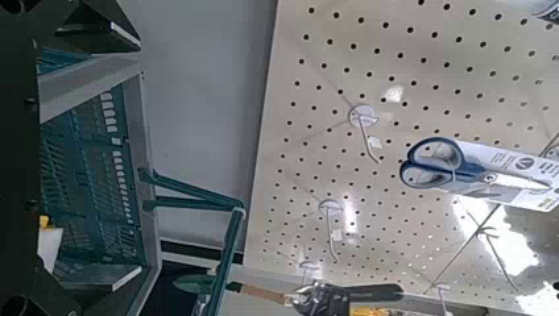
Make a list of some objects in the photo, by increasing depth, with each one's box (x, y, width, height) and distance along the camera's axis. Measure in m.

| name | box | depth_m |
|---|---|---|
| blue-handled scissors | [399, 137, 152, 54] | 0.322 |
| white pegboard | [245, 0, 314, 315] | 0.367 |
| white metal hook | [348, 104, 32, 59] | 0.389 |
| white metal hook | [319, 200, 24, 62] | 0.491 |
| white metal hook | [467, 211, 54, 81] | 0.493 |
| white metal hook | [299, 261, 20, 25] | 0.586 |
| white metal hook | [432, 283, 20, 33] | 0.595 |

